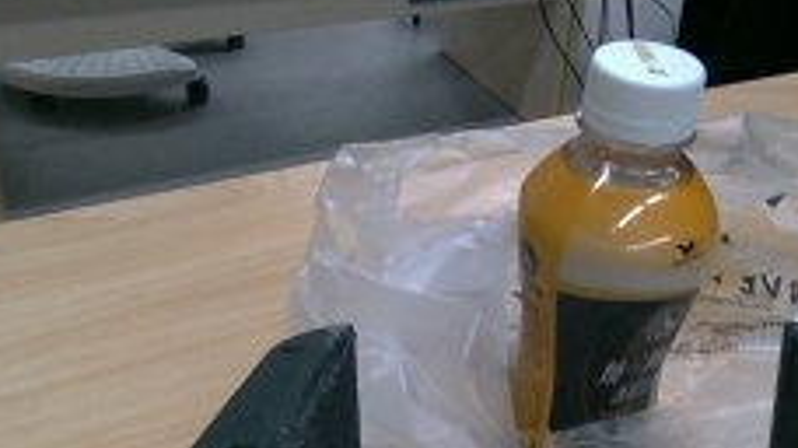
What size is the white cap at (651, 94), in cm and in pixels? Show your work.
Physical span ≈ 2.9 cm
Edges: (585, 82), (698, 104)
Span in pixels = √((698 - 585)² + (104 - 82)²) = 115 px
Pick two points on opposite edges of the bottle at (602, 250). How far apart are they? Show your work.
Physical span ≈ 5.2 cm
Edges: (521, 247), (710, 254)
Span in pixels = √((710 - 521)² + (254 - 247)²) = 189 px
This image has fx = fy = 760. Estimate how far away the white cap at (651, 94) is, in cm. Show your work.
Distance from the camera = focal length × physical span / span in pixels = 760 × 2.9 / 115 = 19.2 cm
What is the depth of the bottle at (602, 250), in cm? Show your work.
Distance from the camera = focal length × physical span / span in pixels = 760 × 5.2 / 189 = 20.9 cm
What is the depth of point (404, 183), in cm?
31.3
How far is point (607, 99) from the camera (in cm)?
18.9
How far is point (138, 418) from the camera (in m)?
0.305
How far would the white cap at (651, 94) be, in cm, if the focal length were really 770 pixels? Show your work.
Distance from the camera = focal length × physical span / span in pixels = 770 × 2.9 / 115 = 19.4 cm
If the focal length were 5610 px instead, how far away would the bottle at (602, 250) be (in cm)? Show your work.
Distance from the camera = focal length × physical span / span in pixels = 5610 × 5.2 / 189 = 154.3 cm
